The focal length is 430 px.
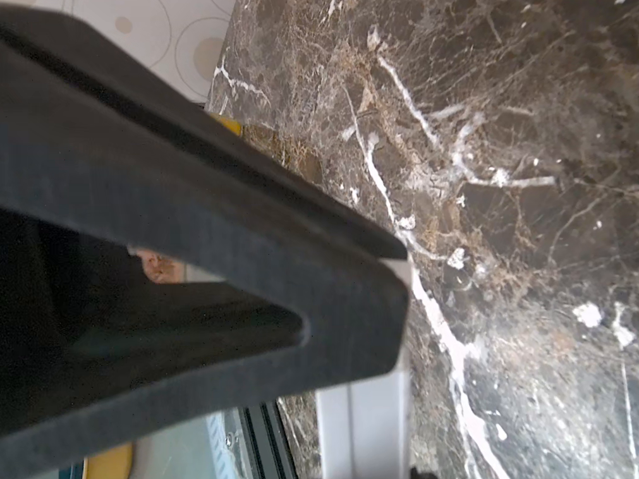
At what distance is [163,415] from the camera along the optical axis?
70 mm

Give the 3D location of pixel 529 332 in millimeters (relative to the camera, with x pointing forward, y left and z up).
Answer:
(156, -83, -34)

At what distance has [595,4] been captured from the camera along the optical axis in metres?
0.149

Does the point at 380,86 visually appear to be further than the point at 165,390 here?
Yes

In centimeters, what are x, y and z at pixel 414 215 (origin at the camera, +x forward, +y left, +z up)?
(21.9, -5.1, 1.2)

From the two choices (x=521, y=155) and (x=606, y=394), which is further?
(x=521, y=155)

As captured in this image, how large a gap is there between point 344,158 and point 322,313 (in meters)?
0.228

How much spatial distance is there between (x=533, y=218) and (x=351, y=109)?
15.4 cm

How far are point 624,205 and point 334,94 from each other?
0.685ft

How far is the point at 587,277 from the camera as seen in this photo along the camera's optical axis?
0.460 ft

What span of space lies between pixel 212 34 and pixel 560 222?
548 millimetres

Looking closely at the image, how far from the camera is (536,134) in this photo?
164mm

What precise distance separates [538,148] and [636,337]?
75 millimetres

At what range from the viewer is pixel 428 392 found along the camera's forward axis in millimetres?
197

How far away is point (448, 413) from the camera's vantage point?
0.608 feet

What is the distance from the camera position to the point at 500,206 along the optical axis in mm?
174

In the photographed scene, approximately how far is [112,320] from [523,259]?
14.4 cm

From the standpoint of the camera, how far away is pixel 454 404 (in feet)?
0.601

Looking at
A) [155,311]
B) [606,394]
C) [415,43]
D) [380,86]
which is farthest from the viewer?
[380,86]

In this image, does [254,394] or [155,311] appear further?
[155,311]

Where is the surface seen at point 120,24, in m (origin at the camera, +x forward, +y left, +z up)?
(0.553, 0.235, 0.239)

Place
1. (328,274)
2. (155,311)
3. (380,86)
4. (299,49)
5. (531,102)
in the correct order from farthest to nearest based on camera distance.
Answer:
(299,49), (380,86), (531,102), (155,311), (328,274)

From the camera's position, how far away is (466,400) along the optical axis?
0.178m
